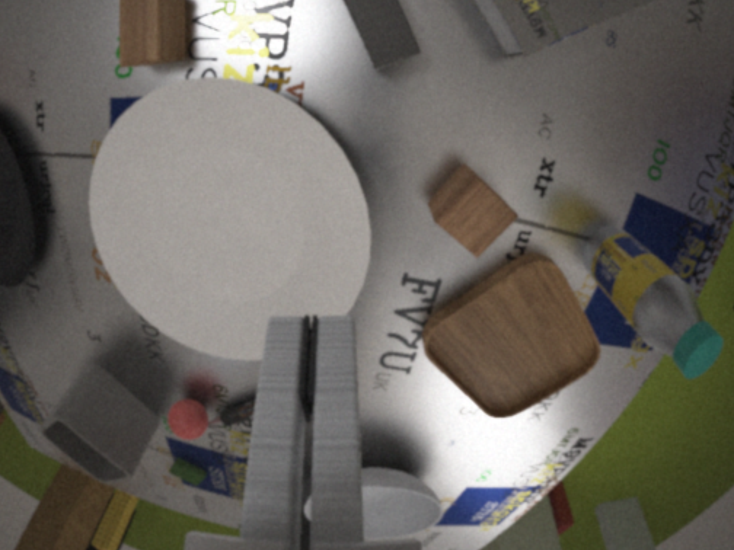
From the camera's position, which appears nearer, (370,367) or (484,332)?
(484,332)

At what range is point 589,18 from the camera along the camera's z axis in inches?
5.61

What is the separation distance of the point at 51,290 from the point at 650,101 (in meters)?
0.55

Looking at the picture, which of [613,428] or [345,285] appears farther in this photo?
[613,428]

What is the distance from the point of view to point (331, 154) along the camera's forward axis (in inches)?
7.96

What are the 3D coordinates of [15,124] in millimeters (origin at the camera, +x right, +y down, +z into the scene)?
(-301, -132, 198)

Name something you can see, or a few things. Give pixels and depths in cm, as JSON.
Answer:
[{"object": "cube", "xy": [471, 211], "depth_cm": 20.0}, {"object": "tray", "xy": [513, 338], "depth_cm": 28.5}, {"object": "ball", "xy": [188, 419], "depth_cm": 31.1}, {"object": "block", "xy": [377, 16], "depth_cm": 15.5}, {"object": "plate", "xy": [227, 214], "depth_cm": 23.8}, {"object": "bottle", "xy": [653, 300], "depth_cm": 16.9}]

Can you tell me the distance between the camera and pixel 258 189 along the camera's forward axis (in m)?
0.23

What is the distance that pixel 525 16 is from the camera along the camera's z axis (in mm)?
147

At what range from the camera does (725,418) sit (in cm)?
137.2

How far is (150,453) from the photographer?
1.363 ft

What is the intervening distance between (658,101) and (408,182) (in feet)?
0.65

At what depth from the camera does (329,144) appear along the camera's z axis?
0.20 m

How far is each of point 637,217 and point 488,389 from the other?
7.65 inches

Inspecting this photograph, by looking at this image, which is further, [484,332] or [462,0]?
[484,332]

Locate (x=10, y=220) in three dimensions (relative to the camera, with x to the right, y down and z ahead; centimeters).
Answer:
(-34.4, -5.3, 23.9)

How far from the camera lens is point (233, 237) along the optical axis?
246mm

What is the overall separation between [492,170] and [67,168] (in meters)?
0.32
